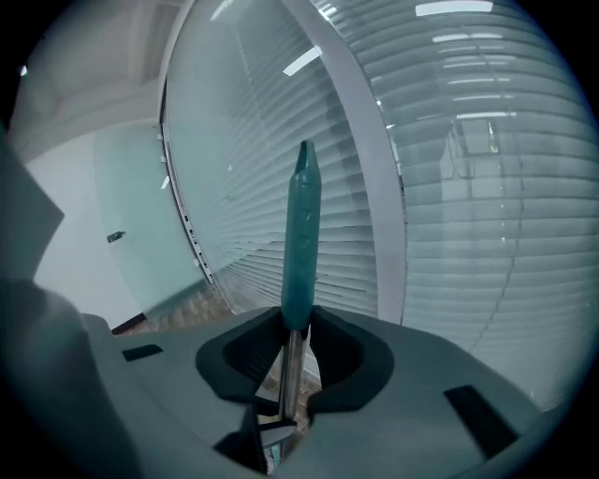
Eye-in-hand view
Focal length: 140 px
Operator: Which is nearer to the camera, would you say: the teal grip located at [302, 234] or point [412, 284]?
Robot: The teal grip located at [302, 234]
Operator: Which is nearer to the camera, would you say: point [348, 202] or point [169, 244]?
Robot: Point [348, 202]
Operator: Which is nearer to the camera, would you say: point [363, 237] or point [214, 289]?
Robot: Point [363, 237]
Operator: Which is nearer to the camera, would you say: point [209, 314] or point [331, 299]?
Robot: Point [331, 299]
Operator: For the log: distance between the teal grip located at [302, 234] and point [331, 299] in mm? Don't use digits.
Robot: Two hundred seven millimetres
